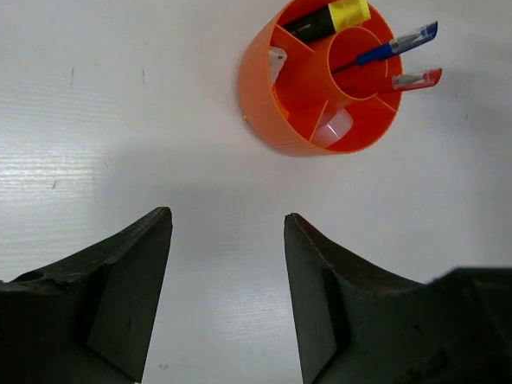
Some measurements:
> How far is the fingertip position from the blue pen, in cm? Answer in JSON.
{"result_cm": 23.1}
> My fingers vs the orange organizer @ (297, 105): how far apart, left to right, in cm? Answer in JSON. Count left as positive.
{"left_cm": -6.2}
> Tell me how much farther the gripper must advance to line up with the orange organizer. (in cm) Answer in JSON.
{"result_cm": 18.9}
